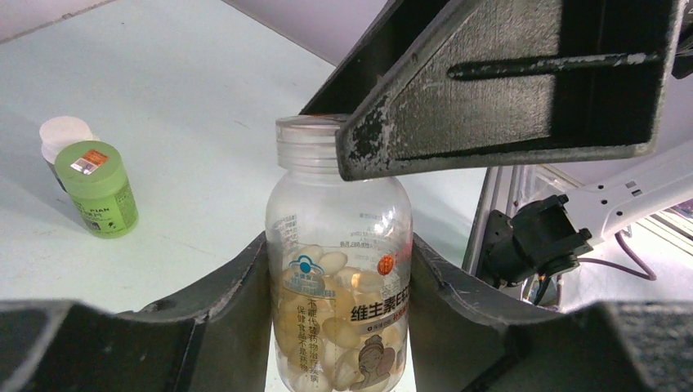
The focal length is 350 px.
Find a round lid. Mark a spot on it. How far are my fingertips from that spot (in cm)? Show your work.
Where the fingertips would meet: at (345, 241), depth ~ 14.9 cm
Round lid: at (90, 169), depth ~ 30.6 cm
Forward = object depth - fingertip depth = 30.6 - 14.9 = 15.7 cm
Right of the fingertips ~ -22.6 cm
Down from the fingertips ~ -4.3 cm
Straight-line distance = sqrt(forward**2 + right**2 + down**2) = sqrt(15.7**2 + (-22.6)**2 + (-4.3)**2) = 27.9 cm
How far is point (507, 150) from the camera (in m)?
0.090
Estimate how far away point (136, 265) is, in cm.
37.3
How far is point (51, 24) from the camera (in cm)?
52.1
